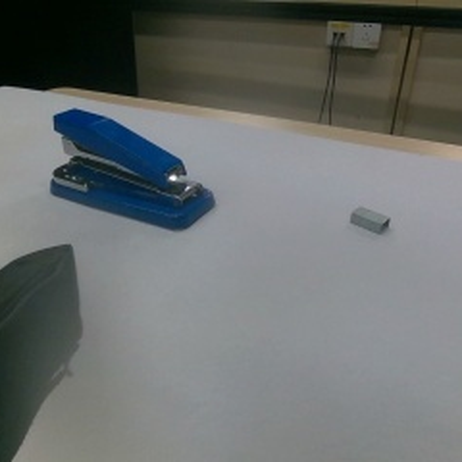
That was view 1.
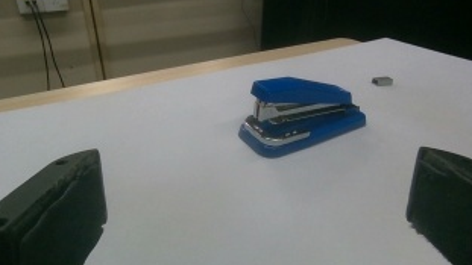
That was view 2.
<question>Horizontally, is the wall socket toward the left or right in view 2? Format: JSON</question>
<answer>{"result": "left"}</answer>
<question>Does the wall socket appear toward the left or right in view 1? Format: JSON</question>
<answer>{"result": "right"}</answer>
